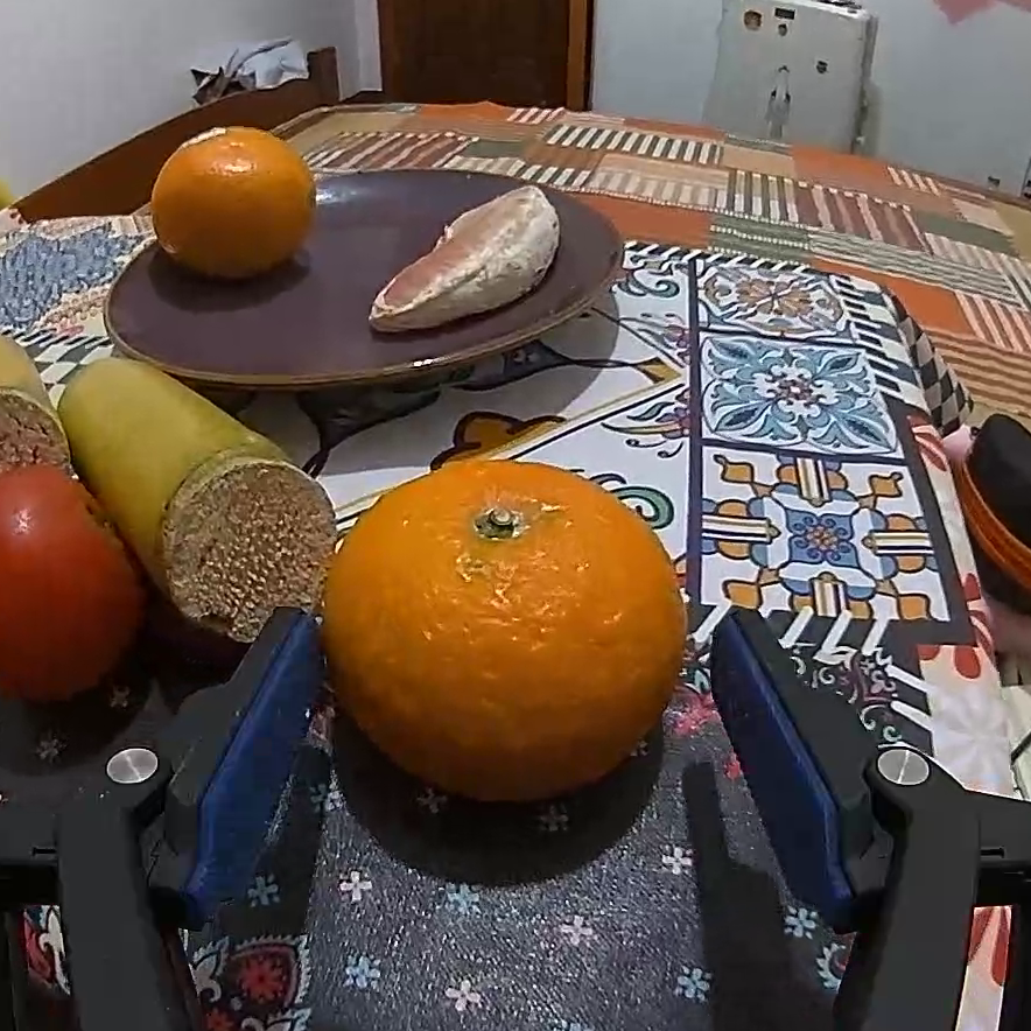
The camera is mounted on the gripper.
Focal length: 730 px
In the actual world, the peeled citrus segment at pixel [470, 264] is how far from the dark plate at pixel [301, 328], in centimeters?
about 6.3 centimeters

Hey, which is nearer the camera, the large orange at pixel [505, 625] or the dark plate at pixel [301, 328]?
the large orange

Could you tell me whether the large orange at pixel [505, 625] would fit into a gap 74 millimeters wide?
yes

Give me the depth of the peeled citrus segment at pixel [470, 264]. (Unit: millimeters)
about 234 millimeters

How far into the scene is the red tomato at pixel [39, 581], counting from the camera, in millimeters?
about 111 millimeters

